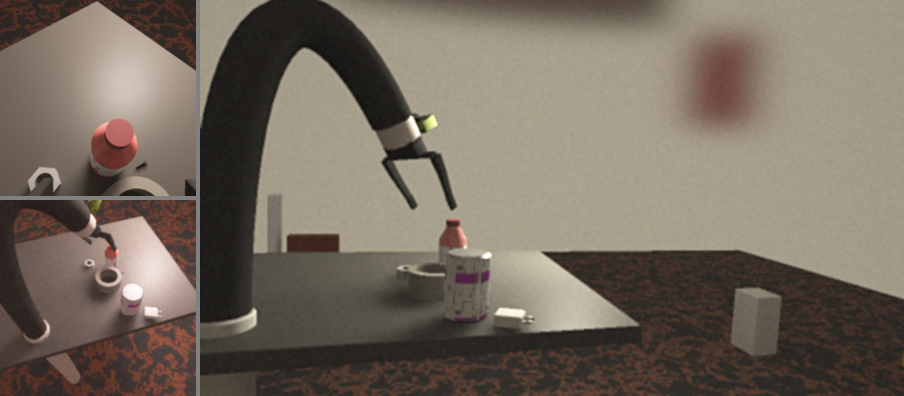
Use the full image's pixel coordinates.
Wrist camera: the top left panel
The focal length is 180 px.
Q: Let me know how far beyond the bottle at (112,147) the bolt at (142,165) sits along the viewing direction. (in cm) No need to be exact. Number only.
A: 10
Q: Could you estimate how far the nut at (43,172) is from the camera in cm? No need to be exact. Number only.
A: 27
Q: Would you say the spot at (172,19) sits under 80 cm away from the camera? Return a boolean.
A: false
